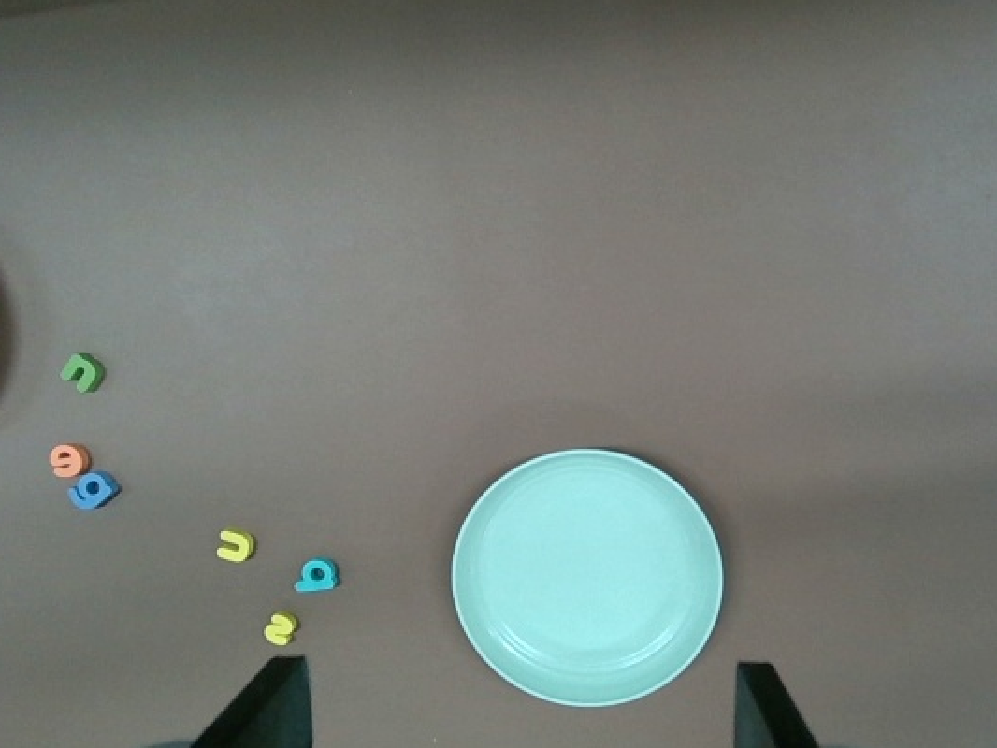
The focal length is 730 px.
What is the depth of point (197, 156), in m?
0.519
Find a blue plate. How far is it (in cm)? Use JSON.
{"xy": [586, 565], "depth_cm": 54.6}
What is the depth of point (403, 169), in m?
0.512
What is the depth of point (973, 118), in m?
0.486
